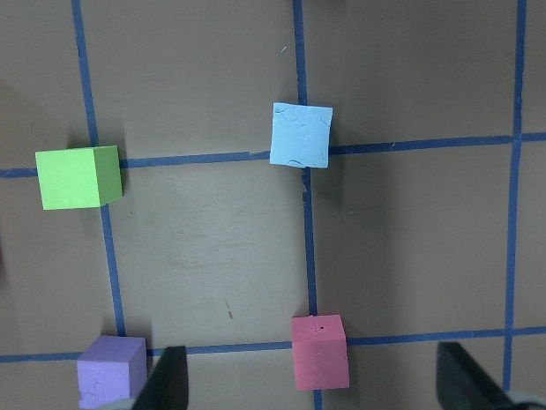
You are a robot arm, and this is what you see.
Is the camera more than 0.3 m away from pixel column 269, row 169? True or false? True.
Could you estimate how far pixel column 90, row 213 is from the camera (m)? About 0.490 m from the camera.
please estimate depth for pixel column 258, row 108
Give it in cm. It's about 46.2 cm away.
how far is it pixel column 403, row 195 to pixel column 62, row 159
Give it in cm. approx 37.5 cm
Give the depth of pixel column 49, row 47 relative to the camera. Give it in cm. It's 45.6 cm away.
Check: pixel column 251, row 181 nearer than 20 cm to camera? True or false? False.
